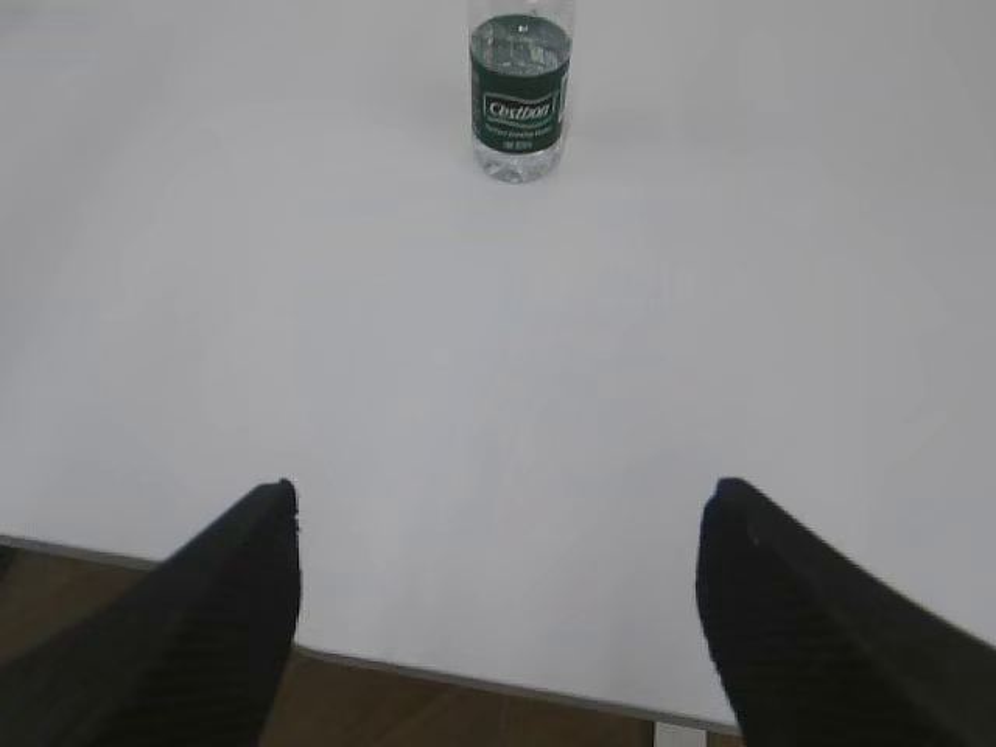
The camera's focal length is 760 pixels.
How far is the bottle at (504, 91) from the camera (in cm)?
41.5
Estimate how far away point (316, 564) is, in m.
0.33
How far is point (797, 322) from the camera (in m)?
0.41
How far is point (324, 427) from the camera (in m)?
0.37
